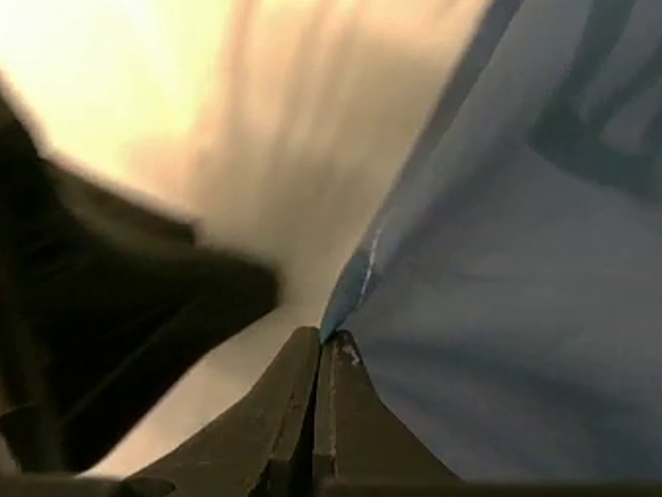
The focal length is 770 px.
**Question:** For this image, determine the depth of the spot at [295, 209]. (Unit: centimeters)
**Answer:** 24.3

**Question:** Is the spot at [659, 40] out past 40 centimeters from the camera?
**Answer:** no

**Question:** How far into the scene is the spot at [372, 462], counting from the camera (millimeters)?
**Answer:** 82

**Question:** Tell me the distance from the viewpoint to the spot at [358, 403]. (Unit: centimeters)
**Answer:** 10.2

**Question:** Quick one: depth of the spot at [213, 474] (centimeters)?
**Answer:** 7.9

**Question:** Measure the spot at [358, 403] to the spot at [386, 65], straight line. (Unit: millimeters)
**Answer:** 167

